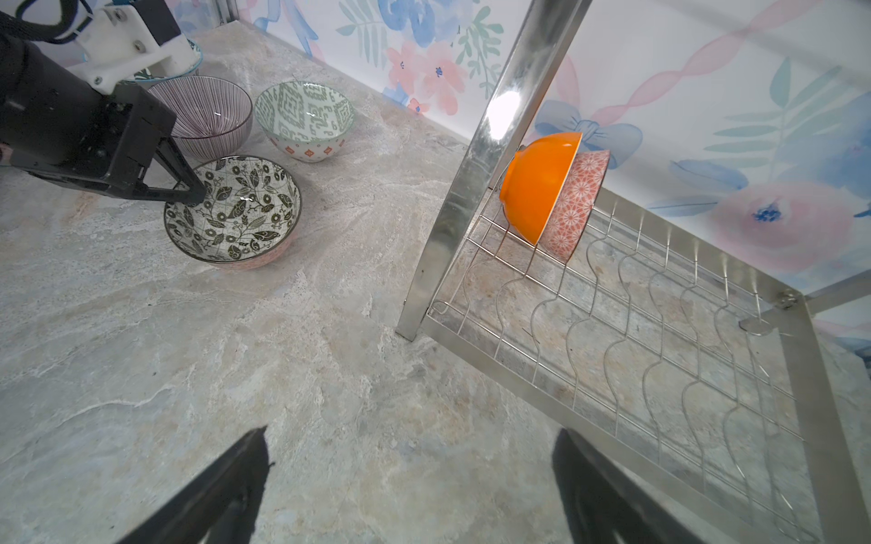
Does the pink-patterned bowl located at (577, 202) come in narrower than 0.013 meters?
(A) Yes
(B) No
B
Where the pink-patterned bowl located at (577, 202) currently is, that's where the glossy orange bowl located at (536, 189) should go; what's the move in the camera's left/right, up/down and forward/back directions?
(A) right by 0.03 meters, down by 0.02 meters, back by 0.01 meters
(B) left by 0.03 meters, down by 0.02 meters, back by 0.01 meters
A
